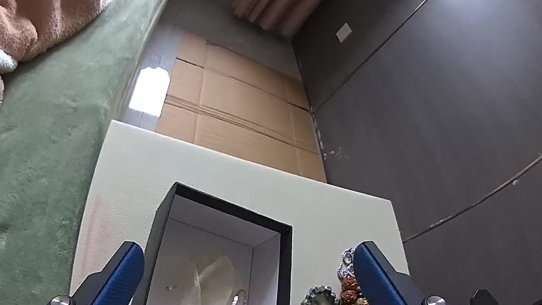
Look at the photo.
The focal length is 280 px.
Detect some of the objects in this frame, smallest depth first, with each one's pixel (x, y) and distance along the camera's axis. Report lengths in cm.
1. silver chain: [345, 269], 30.4 cm
2. flattened cardboard box: [218, 98], 103.4 cm

